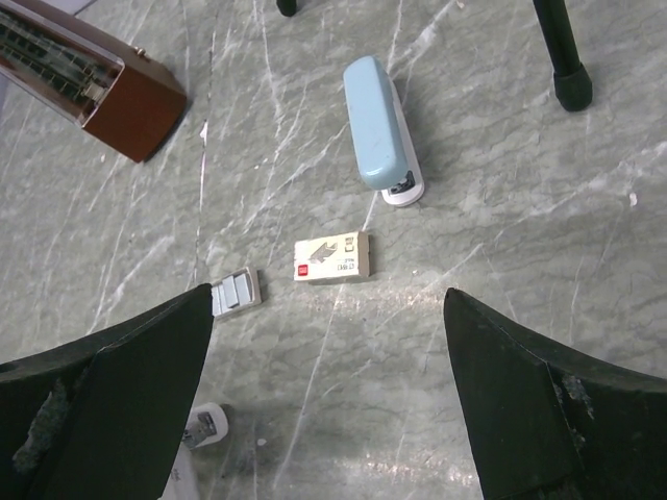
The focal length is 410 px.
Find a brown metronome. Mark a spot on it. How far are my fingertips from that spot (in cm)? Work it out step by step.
Where the fingertips would meet: pixel (325, 298), depth ≈ 14.9 cm
Brown metronome: pixel (98, 80), depth ≈ 38.5 cm
Ahead = object depth - fingertip depth = 38.5 - 14.9 = 23.6 cm
Right of the fingertips ≈ -22.4 cm
Down from the fingertips ≈ -17.7 cm
Total distance = sqrt(ahead^2 + right^2 + down^2) = sqrt(23.6^2 + (-22.4)^2 + (-17.7)^2) = 37.0 cm
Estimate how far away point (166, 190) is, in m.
0.43
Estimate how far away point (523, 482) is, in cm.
8.4
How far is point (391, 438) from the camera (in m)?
0.26
